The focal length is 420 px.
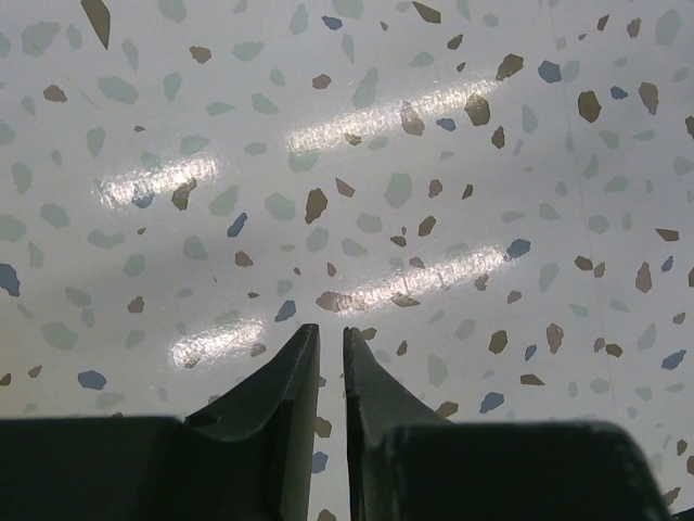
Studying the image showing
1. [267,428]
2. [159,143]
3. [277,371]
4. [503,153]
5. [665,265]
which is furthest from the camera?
[665,265]

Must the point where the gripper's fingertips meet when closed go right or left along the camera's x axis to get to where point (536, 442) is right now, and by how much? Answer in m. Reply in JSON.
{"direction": "right", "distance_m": 0.022}

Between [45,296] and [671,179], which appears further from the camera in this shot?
[671,179]

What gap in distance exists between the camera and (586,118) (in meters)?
0.256

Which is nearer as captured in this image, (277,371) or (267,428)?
(267,428)

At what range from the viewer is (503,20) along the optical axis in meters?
0.240

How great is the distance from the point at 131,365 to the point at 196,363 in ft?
0.123

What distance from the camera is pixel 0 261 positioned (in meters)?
0.229

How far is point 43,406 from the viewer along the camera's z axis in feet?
0.805

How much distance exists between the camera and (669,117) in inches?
10.32

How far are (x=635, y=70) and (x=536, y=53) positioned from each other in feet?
0.216

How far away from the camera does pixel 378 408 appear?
78 mm

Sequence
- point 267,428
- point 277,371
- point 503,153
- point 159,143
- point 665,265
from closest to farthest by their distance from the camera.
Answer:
point 267,428 → point 277,371 → point 159,143 → point 503,153 → point 665,265

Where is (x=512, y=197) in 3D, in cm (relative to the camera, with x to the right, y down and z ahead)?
(9.7, -4.1, 25.8)

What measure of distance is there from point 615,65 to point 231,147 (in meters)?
0.233

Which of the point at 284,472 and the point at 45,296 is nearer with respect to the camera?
the point at 284,472

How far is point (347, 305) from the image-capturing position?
257 millimetres

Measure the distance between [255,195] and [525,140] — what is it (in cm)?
16.4

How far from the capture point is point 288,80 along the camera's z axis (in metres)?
0.232

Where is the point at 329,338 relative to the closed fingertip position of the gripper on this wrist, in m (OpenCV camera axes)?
(-0.007, 0.021, 0.111)

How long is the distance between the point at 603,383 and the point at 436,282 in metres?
0.143

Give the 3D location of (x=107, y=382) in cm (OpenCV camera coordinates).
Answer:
(-14.6, 7.0, 24.8)

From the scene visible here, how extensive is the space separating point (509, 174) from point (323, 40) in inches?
5.21

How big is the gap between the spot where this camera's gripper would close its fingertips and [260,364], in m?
0.125

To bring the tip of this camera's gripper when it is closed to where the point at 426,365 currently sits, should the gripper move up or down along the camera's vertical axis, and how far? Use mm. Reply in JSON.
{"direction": "down", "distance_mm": 40}

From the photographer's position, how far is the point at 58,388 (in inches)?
9.63

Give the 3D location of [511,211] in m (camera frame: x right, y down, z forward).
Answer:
(0.097, -0.033, 0.260)
